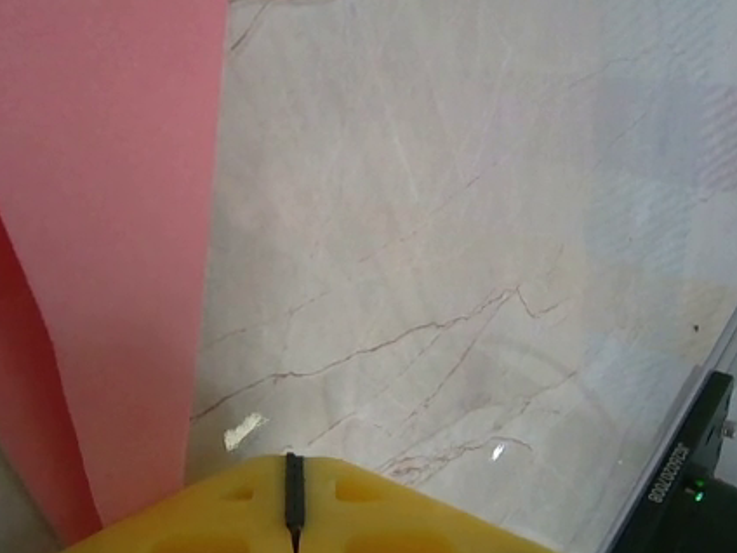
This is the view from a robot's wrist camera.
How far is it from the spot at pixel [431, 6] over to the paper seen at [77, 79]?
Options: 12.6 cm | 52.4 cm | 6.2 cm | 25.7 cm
6.2 cm
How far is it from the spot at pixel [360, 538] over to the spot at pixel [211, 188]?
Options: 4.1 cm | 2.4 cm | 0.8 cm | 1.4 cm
4.1 cm
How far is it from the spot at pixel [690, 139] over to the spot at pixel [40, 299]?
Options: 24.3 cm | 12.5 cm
24.3 cm
